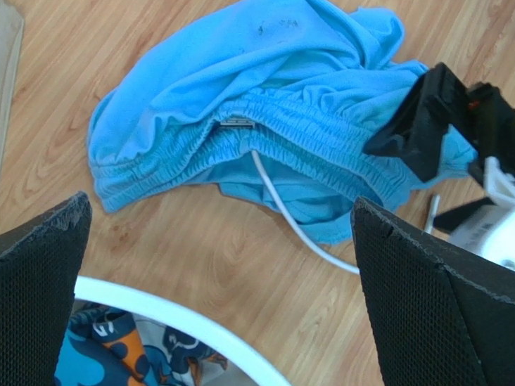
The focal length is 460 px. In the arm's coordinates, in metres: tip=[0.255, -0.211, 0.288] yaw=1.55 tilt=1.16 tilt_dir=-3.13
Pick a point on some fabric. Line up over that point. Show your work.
Fabric: pixel (276, 63)
Where the gripper would land: (240, 258)
Error right in the picture ≈ 0.033 m
Error up in the picture ≈ 0.162 m
Picture right, in the arm's axes = (cos(yaw), sin(yaw)) = (cos(1.55), sin(1.55)) = (0.021, 1.000)
Picture up, in the arm's axes = (-sin(yaw), cos(yaw)) = (-1.000, 0.021)
Move = error right × picture right + error up × picture up = 0.033 × (0.021, 1.000) + 0.162 × (-1.000, 0.021) = (-0.161, 0.036) m
Goal = tip + move = (0.255, -0.211) + (-0.161, 0.036) = (0.094, -0.175) m
Distance to move = √((-0.161)² + 0.036²) = 0.165 m
Lined up before moving (within 0.02 m)? 0.165 ≥ 0.02, so no
